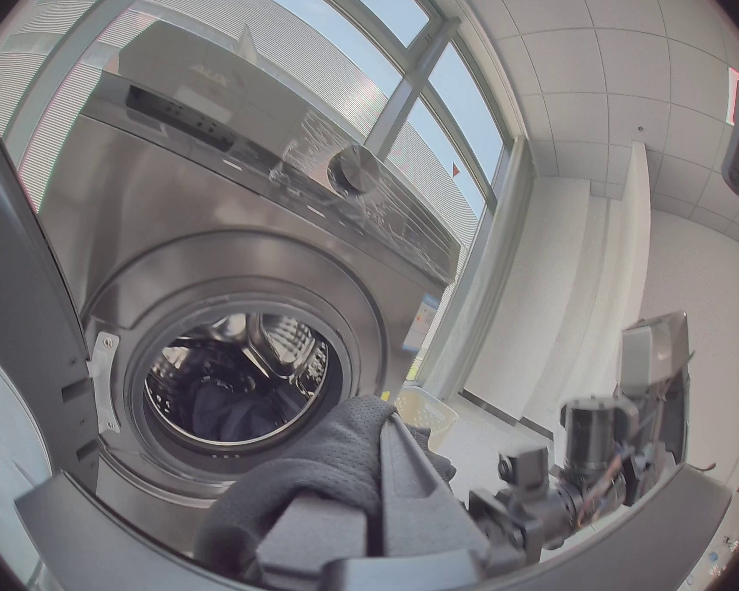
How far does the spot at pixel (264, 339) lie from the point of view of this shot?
0.54 m.
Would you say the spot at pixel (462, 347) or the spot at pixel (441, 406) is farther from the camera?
The spot at pixel (462, 347).
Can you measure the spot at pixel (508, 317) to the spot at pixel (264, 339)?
2.35 m.
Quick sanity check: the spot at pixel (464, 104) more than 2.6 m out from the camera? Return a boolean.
False
